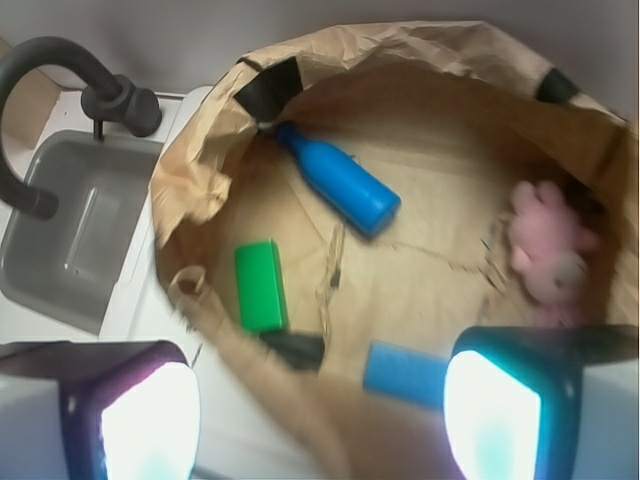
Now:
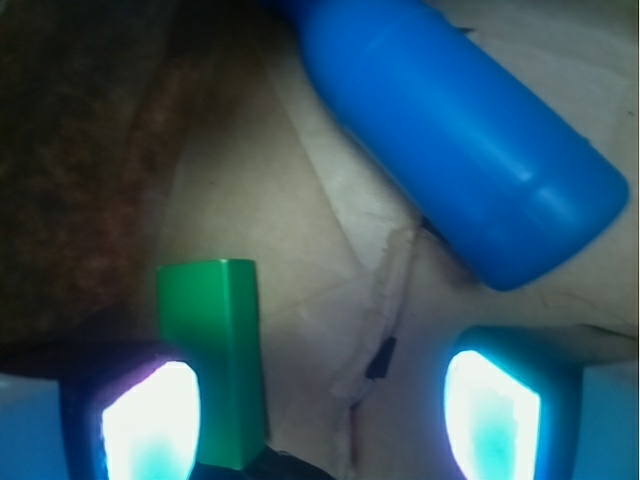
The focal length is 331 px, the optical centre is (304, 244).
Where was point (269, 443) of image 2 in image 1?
[288, 327]
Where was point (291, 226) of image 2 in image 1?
[293, 228]
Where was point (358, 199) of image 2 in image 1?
[321, 215]
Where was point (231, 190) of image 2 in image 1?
[264, 216]
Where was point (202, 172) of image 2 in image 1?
[249, 209]
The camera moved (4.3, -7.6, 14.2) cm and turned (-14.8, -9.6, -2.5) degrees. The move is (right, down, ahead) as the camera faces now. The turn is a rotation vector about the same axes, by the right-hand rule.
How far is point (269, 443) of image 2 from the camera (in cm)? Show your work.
Same point in image 1: (288, 327)
Lens distortion: small
With the camera's turn undone = (288, 327) rotated by (14.8, 9.6, 2.5) degrees = (342, 240)
Disparity in y = 240 - 443 = -203 px
Pixels from centre = 240 - 244 = -4 px
Depth = (focal length · move down - pixels from centre · move ahead) / disparity = (331 · (-7.6) - (-4) · 14.2) / (-203) = (-2515.6 - (-56.8)) / (-203) = -2458.8 / (-203) = 12.1 cm
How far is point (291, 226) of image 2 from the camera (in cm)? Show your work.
Same point in image 1: (293, 228)
Lens distortion: small
With the camera's turn undone = (293, 228) rotated by (14.8, 9.6, 2.5) degrees = (353, 139)
Disparity in y = 139 - 226 = -87 px
Pixels from centre = 139 - 244 = -105 px
Depth = (focal length · move down - pixels from centre · move ahead) / disparity = (331 · (-7.6) - (-105) · 14.2) / (-87) = (-2515.6 - (-1491)) / (-87) = -1024.6 / (-87) = 11.8 cm
